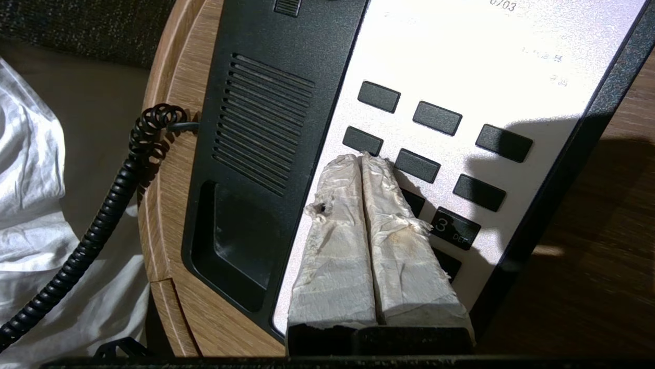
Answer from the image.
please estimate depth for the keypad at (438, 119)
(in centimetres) 11.0 cm
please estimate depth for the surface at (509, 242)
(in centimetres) 10.7 cm
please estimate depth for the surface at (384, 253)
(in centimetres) 8.2 cm
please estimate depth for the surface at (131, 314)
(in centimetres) 63.1 cm
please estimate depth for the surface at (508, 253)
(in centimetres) 10.7 cm
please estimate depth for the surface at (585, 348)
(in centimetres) 12.9 cm
